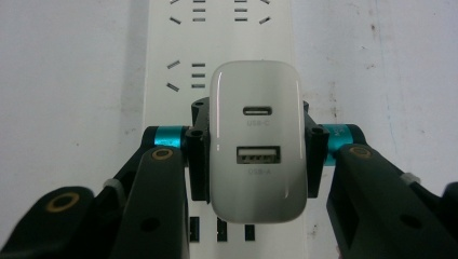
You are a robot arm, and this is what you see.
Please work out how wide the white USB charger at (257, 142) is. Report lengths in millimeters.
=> 34 millimeters
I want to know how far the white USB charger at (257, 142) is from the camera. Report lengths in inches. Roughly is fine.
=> 3 inches
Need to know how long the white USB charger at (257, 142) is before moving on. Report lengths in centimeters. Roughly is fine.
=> 6 centimeters
